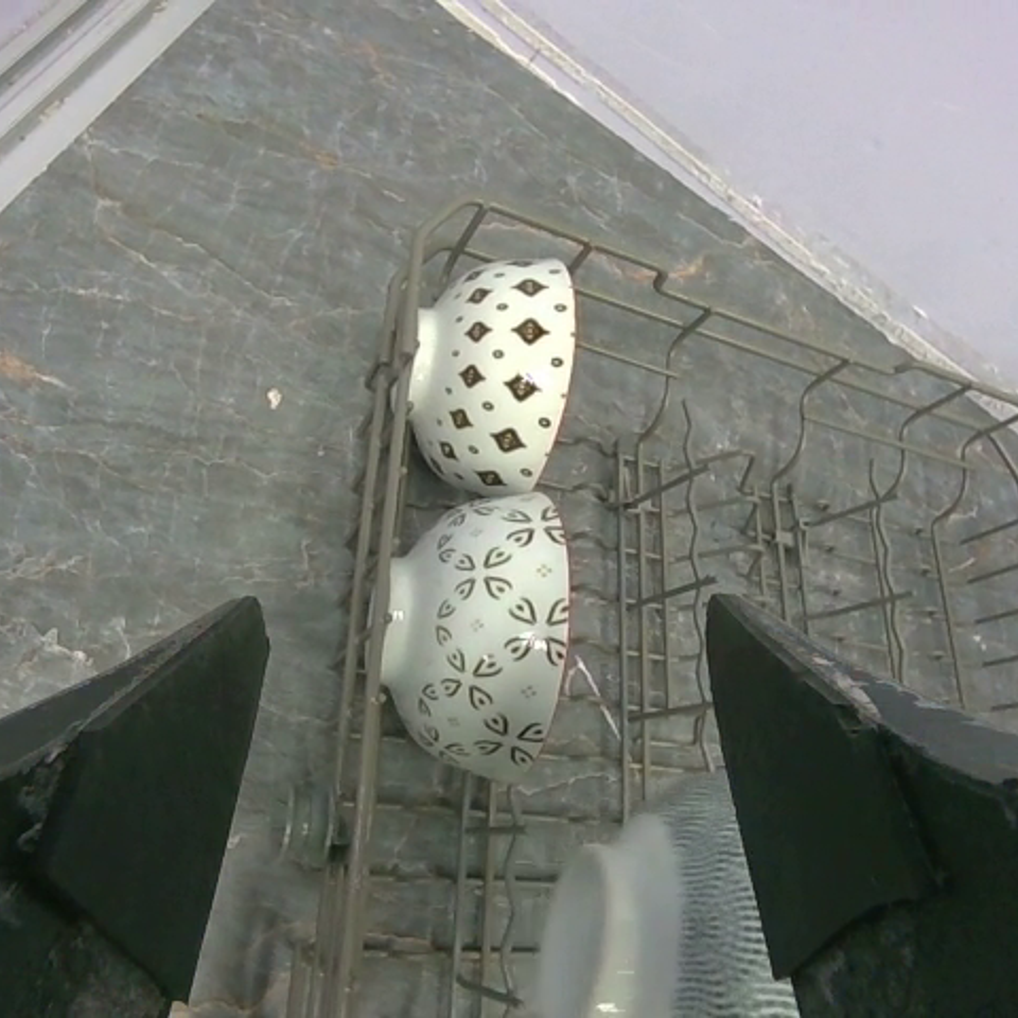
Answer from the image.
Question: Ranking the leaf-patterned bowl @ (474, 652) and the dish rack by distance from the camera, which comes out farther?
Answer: the dish rack

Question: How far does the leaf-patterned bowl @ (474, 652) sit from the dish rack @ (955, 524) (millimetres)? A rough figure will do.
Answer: 465 millimetres

